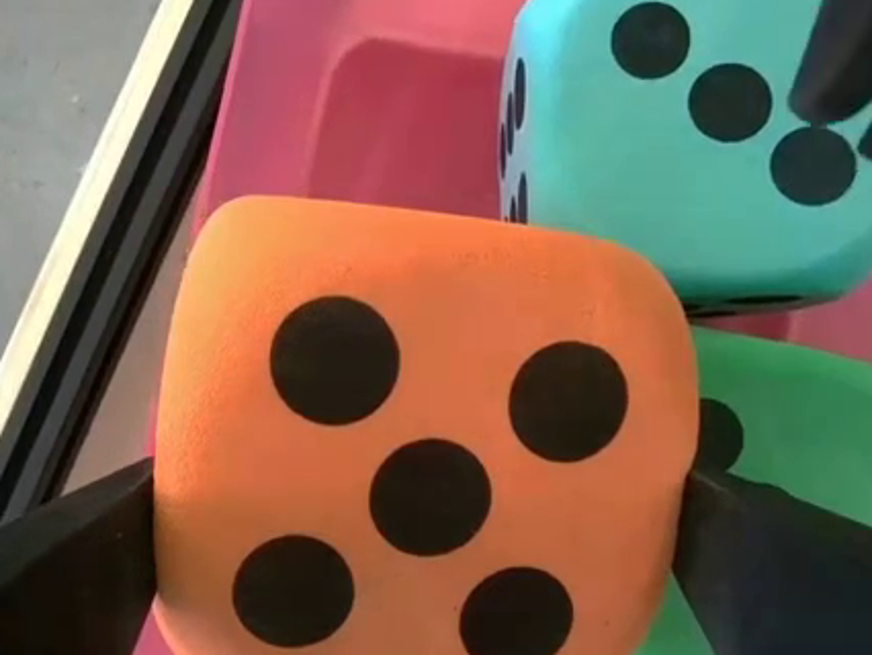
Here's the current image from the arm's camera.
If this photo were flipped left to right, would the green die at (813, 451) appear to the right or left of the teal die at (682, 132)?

left

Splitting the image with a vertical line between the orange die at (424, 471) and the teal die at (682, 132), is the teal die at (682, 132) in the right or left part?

right

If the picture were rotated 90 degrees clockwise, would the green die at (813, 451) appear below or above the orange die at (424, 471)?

below

